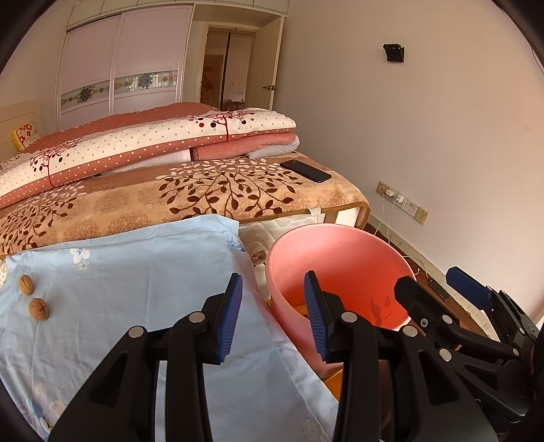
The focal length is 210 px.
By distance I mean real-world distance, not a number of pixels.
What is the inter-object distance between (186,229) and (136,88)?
246.6cm

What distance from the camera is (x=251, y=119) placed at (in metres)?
0.588

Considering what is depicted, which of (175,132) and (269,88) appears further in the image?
(269,88)

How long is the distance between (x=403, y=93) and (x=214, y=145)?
1219 millimetres

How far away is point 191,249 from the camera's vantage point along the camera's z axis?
310 mm

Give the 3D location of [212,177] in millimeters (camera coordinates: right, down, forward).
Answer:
(-150, -117, 499)

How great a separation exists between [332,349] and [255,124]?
2.098ft

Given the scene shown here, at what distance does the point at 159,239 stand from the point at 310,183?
1.307 ft

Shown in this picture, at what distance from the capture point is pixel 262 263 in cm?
56.2

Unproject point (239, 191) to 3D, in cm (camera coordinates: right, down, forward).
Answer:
(-7.6, -7.6, 47.2)

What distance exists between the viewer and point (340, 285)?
0.389 metres

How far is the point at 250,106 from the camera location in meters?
2.848

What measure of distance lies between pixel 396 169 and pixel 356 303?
1.131m

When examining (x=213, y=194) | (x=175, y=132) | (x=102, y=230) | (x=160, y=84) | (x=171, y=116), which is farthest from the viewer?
(x=160, y=84)

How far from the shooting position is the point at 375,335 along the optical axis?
64mm

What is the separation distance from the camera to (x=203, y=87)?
106.65 inches

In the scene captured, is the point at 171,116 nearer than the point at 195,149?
No

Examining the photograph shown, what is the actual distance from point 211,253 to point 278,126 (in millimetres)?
494

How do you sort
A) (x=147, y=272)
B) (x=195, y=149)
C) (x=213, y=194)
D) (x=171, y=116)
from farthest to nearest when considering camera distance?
(x=171, y=116) > (x=195, y=149) > (x=213, y=194) > (x=147, y=272)

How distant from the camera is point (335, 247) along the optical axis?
369mm

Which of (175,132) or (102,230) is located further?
(175,132)

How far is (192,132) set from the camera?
52.4 cm

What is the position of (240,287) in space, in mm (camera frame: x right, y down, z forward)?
(-18, 36, 115)
